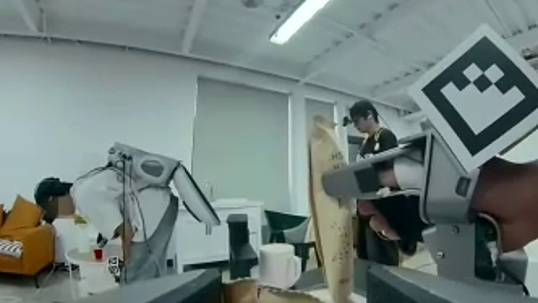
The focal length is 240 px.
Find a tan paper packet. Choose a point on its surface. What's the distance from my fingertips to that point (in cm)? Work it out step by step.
Where the fingertips would meet: at (320, 261), depth ≈ 11.0 cm
Tan paper packet: at (333, 214), depth ≈ 23.0 cm
Forward = object depth − fingertip depth = 23.0 − 11.0 = 12.0 cm
Right of the fingertips ≈ 2.0 cm
Down from the fingertips ≈ 1.0 cm
Total distance = √(forward² + right² + down²) = √(12.0² + 2.0² + 1.0²) = 12.2 cm
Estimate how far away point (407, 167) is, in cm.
16.3
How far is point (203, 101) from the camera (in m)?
3.12
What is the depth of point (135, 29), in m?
2.46
